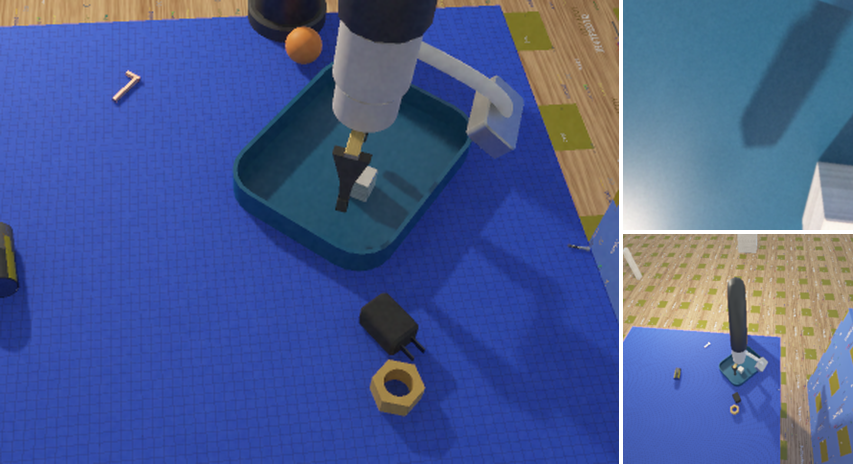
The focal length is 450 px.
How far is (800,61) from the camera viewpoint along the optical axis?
4.58 inches

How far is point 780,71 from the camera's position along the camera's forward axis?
118 mm

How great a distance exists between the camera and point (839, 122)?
12.5 cm

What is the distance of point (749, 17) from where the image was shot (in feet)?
0.365

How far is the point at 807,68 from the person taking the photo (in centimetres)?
11.7
